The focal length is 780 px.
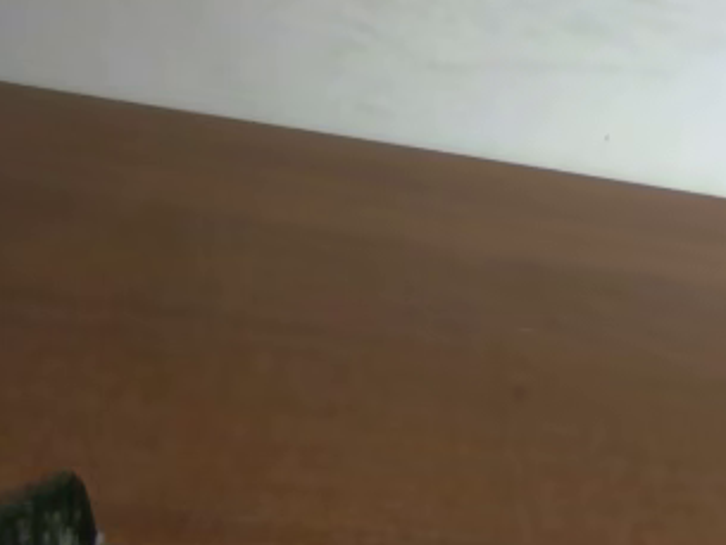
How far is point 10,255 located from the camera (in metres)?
0.442

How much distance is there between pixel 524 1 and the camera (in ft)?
1.857

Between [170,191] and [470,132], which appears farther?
[470,132]

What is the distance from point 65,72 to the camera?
2.137 ft

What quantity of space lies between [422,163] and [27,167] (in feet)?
0.893

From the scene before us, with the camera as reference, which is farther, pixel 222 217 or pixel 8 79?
pixel 8 79

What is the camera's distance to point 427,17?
0.584 m

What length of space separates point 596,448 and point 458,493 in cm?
7.4

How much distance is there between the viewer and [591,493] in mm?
325

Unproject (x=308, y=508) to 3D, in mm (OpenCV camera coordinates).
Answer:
(-20, 91, 310)

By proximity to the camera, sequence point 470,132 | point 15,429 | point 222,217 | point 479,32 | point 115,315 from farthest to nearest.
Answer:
point 470,132, point 479,32, point 222,217, point 115,315, point 15,429

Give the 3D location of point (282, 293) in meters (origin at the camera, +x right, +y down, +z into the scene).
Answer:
(-0.042, 0.011, 0.434)

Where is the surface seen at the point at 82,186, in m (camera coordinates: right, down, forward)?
(-0.174, -0.054, 0.516)

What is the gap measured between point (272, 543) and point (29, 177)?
32.8 centimetres

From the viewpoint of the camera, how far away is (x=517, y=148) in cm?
62.6

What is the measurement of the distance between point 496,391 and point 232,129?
0.339m

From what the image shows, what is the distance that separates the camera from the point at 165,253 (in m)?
0.459

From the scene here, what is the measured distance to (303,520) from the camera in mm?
305

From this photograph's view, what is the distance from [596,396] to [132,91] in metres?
0.455

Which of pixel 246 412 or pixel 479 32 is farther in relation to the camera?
pixel 479 32

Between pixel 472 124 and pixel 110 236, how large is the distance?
0.295 metres

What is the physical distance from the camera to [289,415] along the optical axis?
1.159ft

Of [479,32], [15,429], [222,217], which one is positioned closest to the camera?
[15,429]
